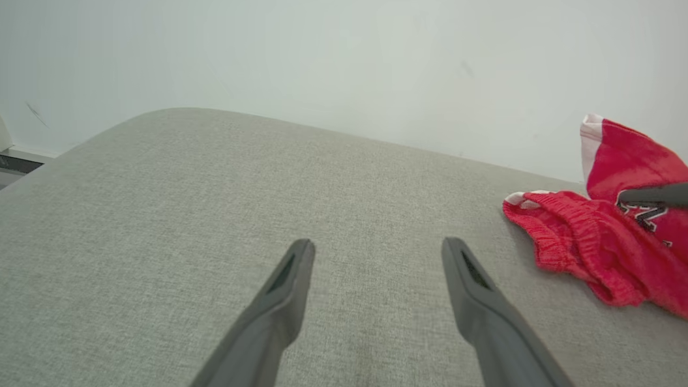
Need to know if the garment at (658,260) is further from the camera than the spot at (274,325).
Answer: Yes.
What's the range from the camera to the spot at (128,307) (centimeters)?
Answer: 18.7 cm.
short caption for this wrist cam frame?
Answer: Red garment on a grey surface
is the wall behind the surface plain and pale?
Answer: Yes, apart from faint marks
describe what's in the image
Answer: Two dark gripper fingers reach over a grey textured surface, with a crumpled red and white garment at the right, part of it lifted beside a dark tool, and a pale wall behind.
